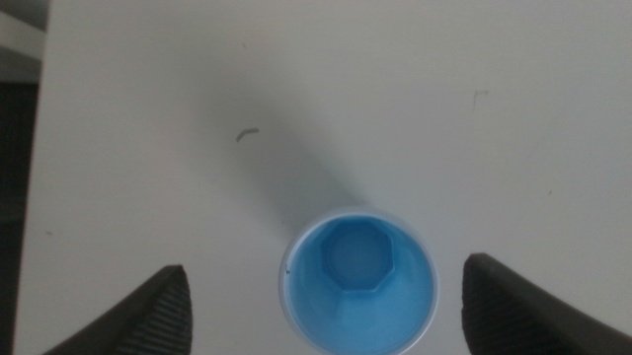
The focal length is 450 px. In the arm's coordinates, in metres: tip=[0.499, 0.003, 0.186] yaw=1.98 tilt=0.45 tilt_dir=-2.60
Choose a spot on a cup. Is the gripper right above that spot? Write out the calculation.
Cup: at (358, 282)
Spot straight below the gripper: (344, 239)
Gap right in the picture: about 0.007 m
Gap up in the picture: about -0.026 m
Picture right, in the arm's axes = (cos(yaw), sin(yaw)) = (cos(1.98), sin(1.98)) = (-0.398, 0.917)
Picture up, in the arm's axes = (-sin(yaw), cos(yaw)) = (-0.917, -0.398)
Move = gap right * picture right + gap up * picture up = 0.007 * (-0.398, 0.917) + (-0.026) * (-0.917, -0.398) = (0.021, 0.017) m
New position = tip + move = (0.499, 0.003) + (0.021, 0.017) = (0.520, 0.020) m
Distance to move = sqrt(0.021^2 + 0.017^2) = 0.027 m
Lined up (within 0.02 m)? 0.027 >= 0.02, so no
